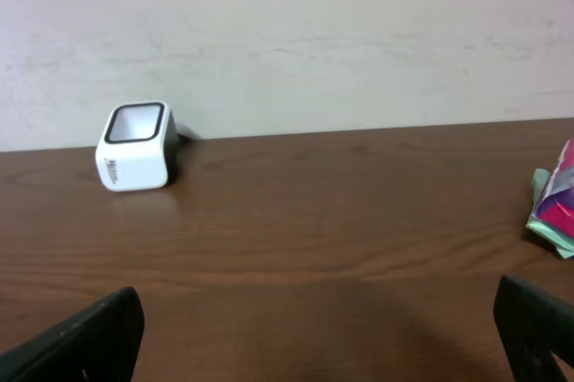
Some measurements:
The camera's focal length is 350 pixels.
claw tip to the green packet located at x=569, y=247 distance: 0.323 m
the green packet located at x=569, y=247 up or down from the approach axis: down
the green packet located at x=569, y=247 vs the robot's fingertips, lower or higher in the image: higher
